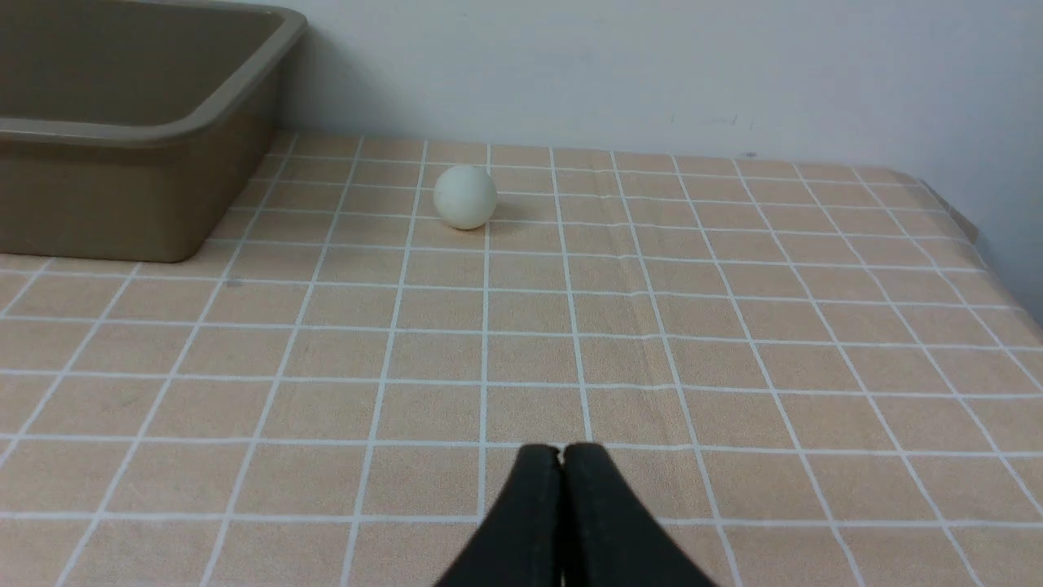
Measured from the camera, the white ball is 45.0 cm away.
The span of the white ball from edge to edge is 3.9 cm.
